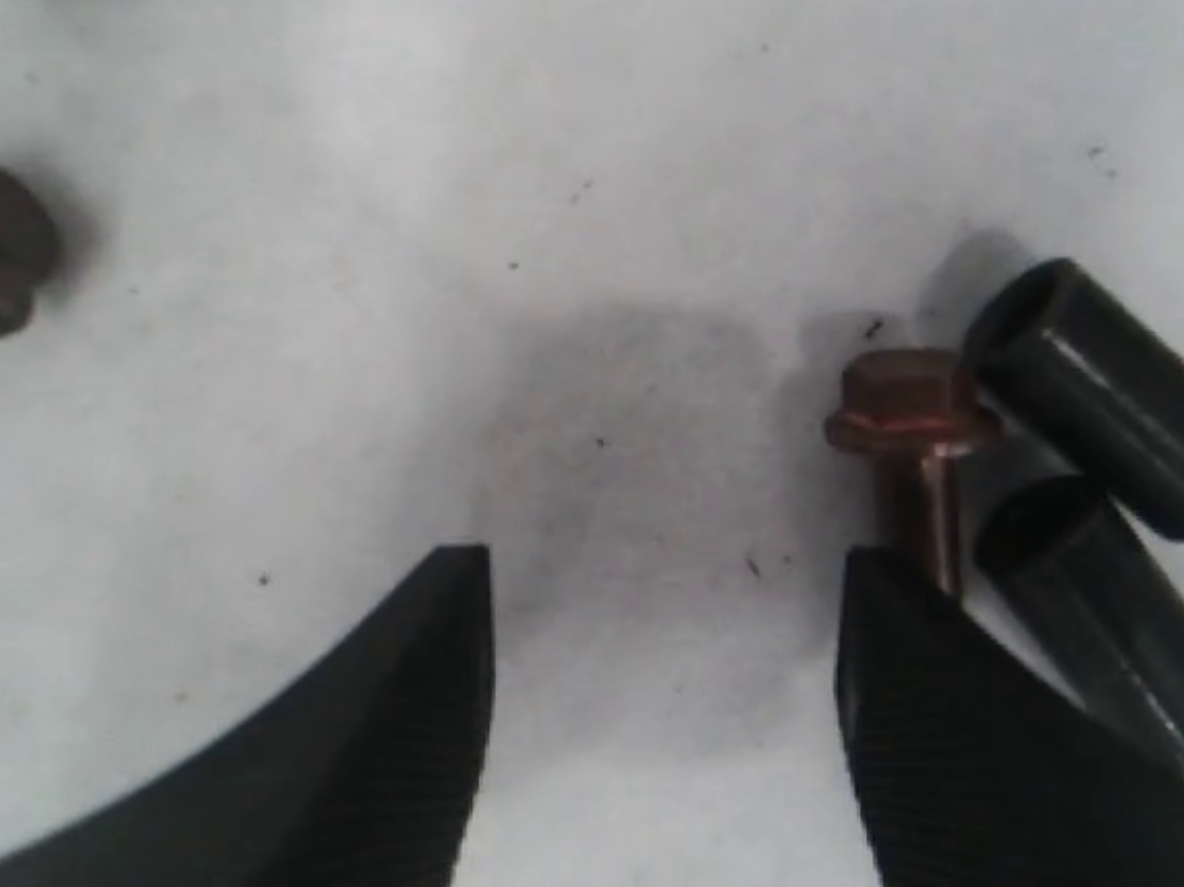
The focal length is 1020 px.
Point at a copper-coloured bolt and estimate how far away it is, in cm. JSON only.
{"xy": [911, 415], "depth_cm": 12.5}
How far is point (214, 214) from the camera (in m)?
0.130
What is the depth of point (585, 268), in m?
0.135
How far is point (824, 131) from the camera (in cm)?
13.7
